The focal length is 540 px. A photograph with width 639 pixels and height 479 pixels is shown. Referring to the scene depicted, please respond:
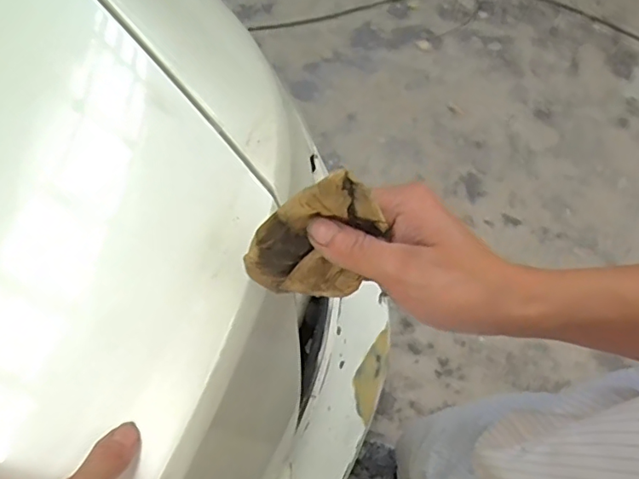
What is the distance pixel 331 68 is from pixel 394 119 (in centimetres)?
23.0

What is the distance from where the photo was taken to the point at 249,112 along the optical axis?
465 mm

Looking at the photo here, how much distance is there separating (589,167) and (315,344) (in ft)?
3.813

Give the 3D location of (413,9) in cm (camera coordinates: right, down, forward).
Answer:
(28.8, -70.3, 165.8)

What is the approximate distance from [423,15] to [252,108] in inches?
53.97

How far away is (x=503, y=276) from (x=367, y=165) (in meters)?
1.250

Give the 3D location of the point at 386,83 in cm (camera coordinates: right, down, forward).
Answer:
(19.4, -45.3, 156.7)

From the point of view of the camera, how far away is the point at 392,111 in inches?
61.42

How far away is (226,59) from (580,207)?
4.174ft

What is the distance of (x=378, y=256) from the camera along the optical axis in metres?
0.294

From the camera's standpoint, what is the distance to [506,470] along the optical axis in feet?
0.986

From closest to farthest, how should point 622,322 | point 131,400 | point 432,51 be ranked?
1. point 622,322
2. point 131,400
3. point 432,51

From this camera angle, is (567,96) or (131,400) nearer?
(131,400)

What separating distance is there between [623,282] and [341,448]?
0.502m

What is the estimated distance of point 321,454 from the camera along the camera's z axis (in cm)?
69.9

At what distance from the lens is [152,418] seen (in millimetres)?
364

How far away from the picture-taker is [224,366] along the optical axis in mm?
384

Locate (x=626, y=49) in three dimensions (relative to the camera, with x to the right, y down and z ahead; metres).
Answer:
(0.924, -0.573, 1.628)

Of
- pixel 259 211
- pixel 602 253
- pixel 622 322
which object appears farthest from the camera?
pixel 602 253

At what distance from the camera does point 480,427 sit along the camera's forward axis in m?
0.504

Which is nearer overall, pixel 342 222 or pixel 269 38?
pixel 342 222

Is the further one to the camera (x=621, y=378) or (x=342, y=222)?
(x=621, y=378)

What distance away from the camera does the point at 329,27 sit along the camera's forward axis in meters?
1.662
